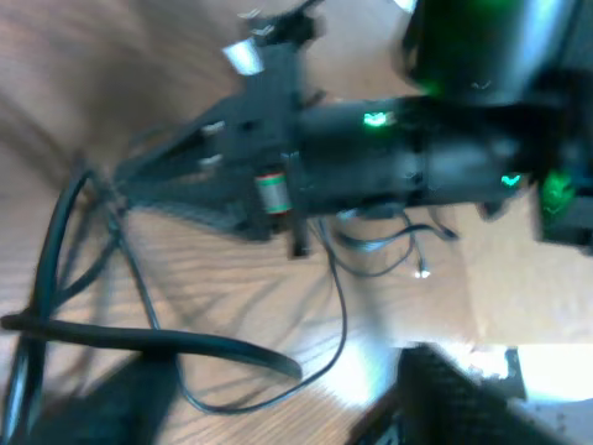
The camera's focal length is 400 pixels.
[request] By what amount is the surface at (392, 411) deeper than the surface at (288, 385)? Tell me briefly.
[reply] Just about 0.142 m.
[request] By what amount is the surface at (253, 382) deeper than the surface at (84, 417)? Tell me briefly.
[reply] Just about 0.293 m.
[request] By what amount is the surface at (308, 313) deeper than the surface at (173, 190)? Tell me briefly.
[reply] Just about 0.248 m.
[request] Guess how far the surface at (431, 148) is from the lens. Answer in a sentence.
[reply] It's roughly 0.172 m from the lens.
[request] How far off is the surface at (308, 313) from the surface at (253, 382)? Tell me briefly.
[reply] Just about 0.106 m.
